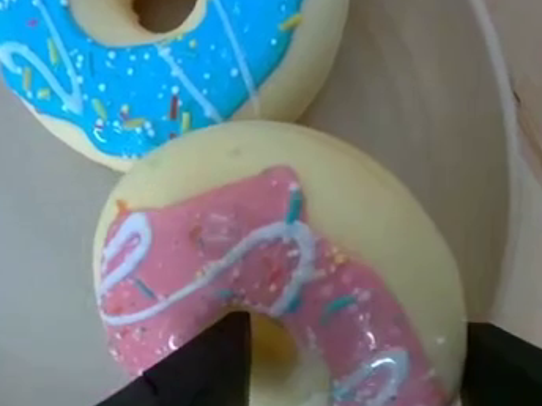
1. Splitting the image down the middle, would the left piece hold less or more of the light blue donut at x=142, y=93 than the right piece?
More.
2. After exchanging the two side halves of this picture, would the right half contain the light blue donut at x=142, y=93?
Yes.
